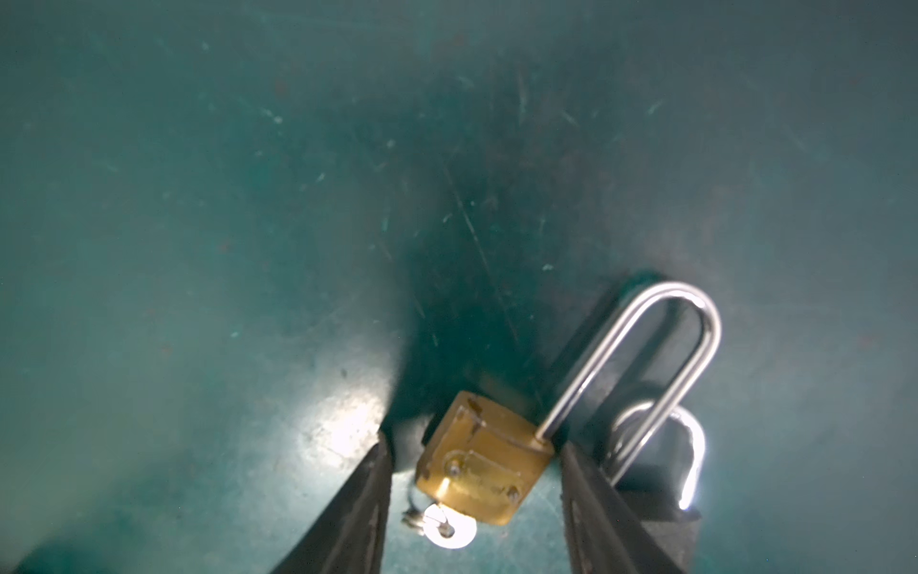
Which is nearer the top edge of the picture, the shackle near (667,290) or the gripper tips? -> The shackle near (667,290) is nearer the top of the picture than the gripper tips.
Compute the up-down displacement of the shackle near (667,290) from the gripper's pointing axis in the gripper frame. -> Nudge it 1.8 inches up.
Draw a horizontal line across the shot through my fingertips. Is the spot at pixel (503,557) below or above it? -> In the shot, the spot at pixel (503,557) is below the fingertips.
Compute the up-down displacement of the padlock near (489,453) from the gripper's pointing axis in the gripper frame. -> Nudge it 0.4 inches up.
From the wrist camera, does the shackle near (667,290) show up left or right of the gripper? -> I'm going with right.
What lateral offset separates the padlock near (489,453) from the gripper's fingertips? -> Something like 0.2 inches to the right.
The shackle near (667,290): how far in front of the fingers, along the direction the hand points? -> Estimated 0.5 inches.
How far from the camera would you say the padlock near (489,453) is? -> Depth: 3.4 inches.
